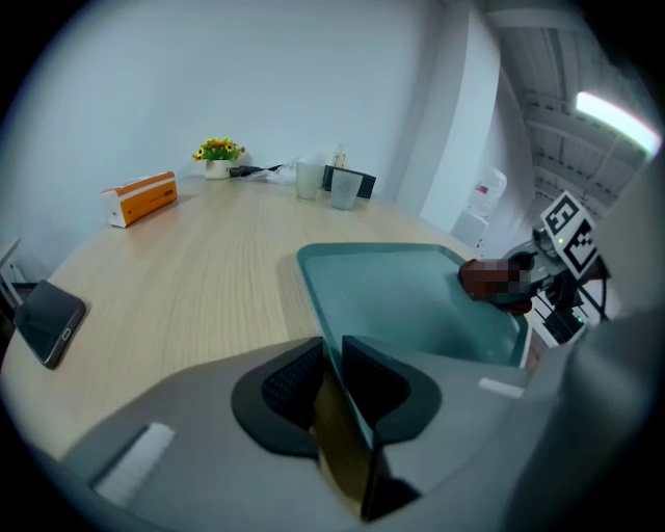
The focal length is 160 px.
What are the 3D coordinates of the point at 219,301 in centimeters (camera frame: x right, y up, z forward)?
(-9.9, -3.5, 12.0)

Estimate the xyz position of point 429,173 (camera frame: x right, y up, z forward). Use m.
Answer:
(0.640, 0.584, 0.834)

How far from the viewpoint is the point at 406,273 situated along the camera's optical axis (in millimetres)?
218

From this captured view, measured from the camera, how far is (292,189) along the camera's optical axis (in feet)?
1.674

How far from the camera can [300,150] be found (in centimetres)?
70.7

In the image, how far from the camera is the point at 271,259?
0.603 ft

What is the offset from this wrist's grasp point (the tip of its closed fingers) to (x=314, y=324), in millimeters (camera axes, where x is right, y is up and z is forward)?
(-22, 1, 16)

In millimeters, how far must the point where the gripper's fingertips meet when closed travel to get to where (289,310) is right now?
51

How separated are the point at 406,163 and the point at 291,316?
126.2 centimetres

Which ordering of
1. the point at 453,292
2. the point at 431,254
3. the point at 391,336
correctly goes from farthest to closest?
the point at 431,254
the point at 453,292
the point at 391,336

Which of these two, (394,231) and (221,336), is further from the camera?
(394,231)

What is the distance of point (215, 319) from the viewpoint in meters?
0.107

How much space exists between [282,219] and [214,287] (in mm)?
187

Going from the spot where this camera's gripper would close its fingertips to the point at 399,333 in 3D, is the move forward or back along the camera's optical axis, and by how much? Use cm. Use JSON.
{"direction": "forward", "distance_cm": 2.3}

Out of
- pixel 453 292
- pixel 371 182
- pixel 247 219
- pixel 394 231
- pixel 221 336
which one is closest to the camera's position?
pixel 221 336

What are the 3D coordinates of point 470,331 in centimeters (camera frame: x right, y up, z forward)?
(17.0, -8.5, 14.5)

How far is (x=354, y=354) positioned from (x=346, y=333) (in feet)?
0.120

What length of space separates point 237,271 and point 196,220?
174mm

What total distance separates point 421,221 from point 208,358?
0.666 m

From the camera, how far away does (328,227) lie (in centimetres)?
30.0

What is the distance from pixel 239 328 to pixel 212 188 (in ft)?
1.646

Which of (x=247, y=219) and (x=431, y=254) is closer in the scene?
(x=247, y=219)

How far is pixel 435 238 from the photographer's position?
1.342 ft

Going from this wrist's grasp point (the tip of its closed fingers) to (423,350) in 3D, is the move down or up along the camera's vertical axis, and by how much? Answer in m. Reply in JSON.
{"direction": "down", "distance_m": 0.034}

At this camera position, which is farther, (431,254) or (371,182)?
(371,182)

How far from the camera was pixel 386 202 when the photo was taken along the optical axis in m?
0.699

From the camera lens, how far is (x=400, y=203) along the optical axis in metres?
1.071
